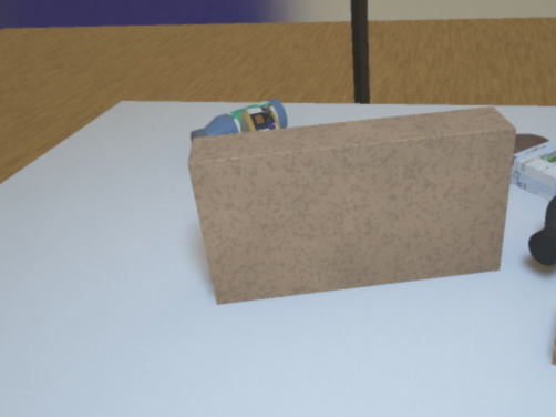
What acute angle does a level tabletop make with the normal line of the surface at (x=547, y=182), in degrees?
0
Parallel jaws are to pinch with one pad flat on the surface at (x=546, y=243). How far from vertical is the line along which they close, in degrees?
89
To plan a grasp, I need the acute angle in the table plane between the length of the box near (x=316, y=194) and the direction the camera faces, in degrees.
89
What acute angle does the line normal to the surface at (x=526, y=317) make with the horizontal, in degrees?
90
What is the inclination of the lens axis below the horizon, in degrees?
30
